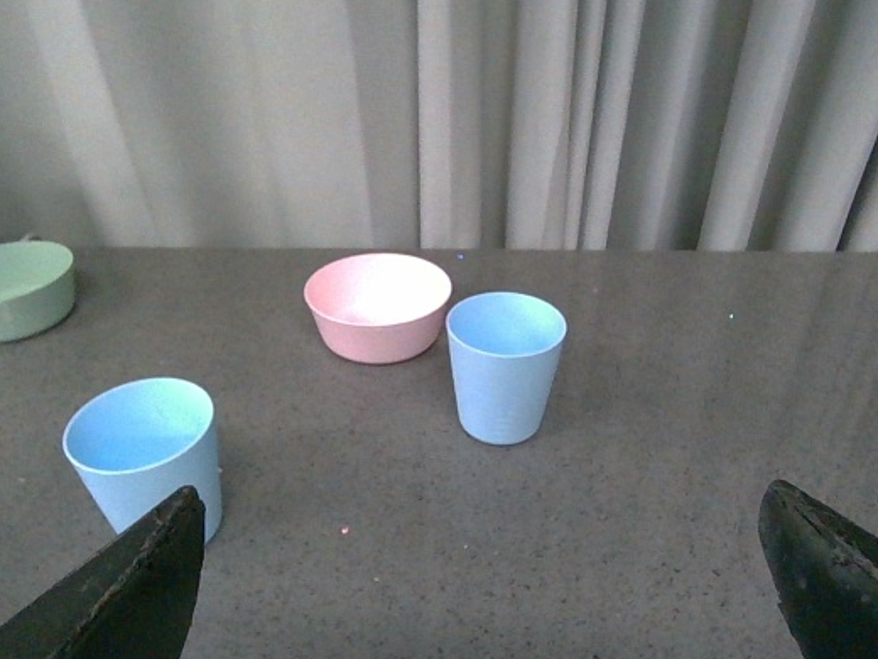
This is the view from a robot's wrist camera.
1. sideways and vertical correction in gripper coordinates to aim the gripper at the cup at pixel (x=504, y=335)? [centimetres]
4.7 cm right; 15.9 cm down
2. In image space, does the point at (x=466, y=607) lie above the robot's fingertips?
no
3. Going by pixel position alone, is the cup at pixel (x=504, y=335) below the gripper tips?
no
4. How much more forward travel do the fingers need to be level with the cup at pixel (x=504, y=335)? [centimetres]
34.2 cm
